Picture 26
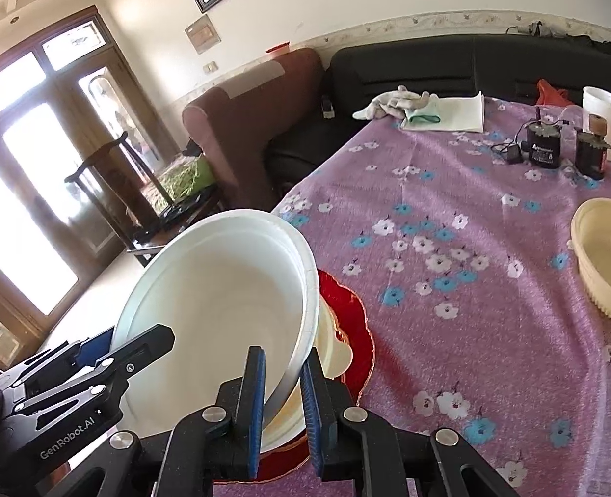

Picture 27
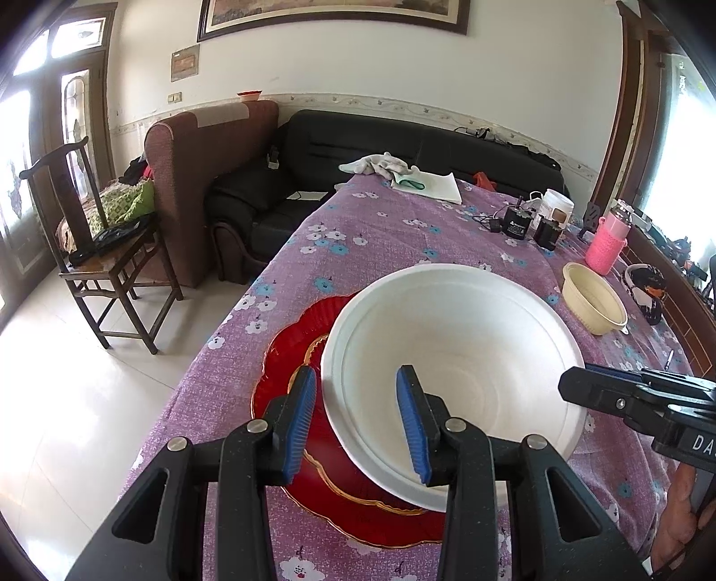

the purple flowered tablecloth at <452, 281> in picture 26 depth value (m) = 0.267
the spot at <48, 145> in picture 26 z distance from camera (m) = 1.923
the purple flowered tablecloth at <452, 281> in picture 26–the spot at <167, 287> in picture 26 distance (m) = 0.250
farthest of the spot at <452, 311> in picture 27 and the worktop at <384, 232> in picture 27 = worktop at <384, 232> in picture 27
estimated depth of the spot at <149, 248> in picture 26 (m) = 1.290
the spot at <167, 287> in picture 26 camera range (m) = 0.190
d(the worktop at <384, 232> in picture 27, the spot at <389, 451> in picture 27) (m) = 0.349
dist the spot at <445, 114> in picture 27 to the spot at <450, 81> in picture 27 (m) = 0.247
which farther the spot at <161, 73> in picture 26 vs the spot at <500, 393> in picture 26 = spot at <161, 73> in picture 26
